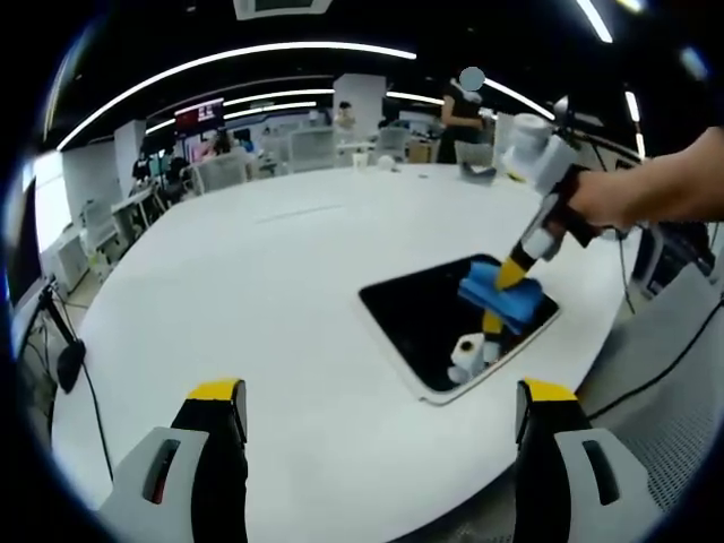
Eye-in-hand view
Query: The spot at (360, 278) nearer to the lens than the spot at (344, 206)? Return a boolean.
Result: True
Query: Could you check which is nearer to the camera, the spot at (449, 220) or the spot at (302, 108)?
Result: spot at (449, 220)
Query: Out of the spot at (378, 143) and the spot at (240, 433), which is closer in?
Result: spot at (240, 433)
